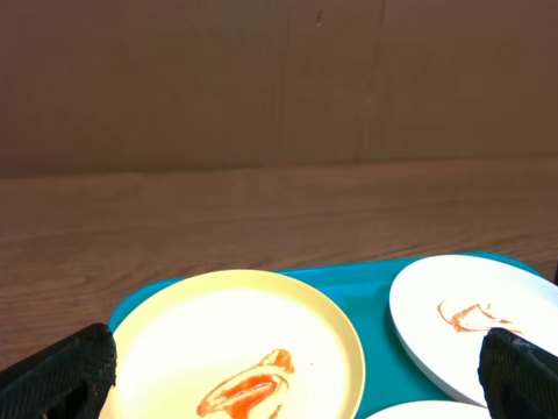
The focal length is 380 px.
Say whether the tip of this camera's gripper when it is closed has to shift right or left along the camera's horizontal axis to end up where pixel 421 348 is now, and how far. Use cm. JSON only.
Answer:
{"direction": "right", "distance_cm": 11.1}

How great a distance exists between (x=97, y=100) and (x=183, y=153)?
0.447ft

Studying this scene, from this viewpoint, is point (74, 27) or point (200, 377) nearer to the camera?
point (200, 377)

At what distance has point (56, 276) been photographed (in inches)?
14.83

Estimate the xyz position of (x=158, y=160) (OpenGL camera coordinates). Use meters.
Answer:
(-0.186, 0.077, -0.596)

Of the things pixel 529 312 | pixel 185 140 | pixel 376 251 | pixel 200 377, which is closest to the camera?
pixel 200 377

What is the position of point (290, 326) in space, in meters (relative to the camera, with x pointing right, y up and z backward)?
(0.010, -0.098, -0.317)

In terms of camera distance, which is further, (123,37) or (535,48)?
(535,48)

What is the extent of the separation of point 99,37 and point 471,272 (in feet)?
1.740

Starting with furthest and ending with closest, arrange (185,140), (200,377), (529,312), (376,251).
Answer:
(185,140), (376,251), (529,312), (200,377)

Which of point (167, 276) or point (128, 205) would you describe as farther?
point (128, 205)

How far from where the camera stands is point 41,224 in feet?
1.508

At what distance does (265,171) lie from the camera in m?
0.619

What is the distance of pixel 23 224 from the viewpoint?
18.03 inches

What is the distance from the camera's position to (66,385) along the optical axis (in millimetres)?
78

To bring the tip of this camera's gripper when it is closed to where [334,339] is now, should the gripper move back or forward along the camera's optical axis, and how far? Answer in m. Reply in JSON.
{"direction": "forward", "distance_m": 0.205}

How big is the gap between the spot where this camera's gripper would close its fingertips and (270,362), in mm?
208

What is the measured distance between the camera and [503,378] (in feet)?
0.271

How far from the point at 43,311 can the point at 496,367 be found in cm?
36.1

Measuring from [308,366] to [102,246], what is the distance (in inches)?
10.64

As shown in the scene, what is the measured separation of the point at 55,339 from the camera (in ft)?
1.015

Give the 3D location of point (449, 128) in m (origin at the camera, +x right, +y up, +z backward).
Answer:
(0.310, 0.147, -0.671)

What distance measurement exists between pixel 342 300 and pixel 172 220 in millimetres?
240

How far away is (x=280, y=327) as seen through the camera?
12.46 inches

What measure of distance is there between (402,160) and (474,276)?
352mm

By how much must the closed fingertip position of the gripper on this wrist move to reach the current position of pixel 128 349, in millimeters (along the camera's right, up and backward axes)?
(-114, -69, -187)

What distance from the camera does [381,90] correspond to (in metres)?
0.609
